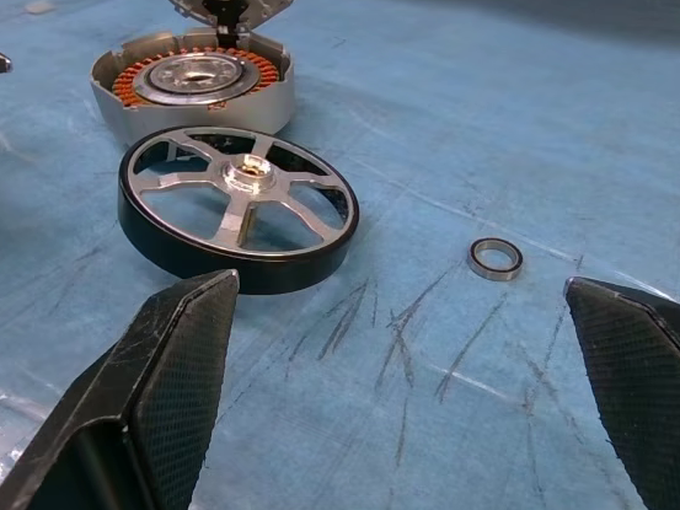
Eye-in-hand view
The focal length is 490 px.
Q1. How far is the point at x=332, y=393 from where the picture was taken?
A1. ~14.5 cm

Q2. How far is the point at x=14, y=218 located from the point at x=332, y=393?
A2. ~15.3 cm

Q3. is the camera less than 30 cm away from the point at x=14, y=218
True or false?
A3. True

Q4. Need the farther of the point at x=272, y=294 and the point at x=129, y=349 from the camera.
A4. The point at x=272, y=294

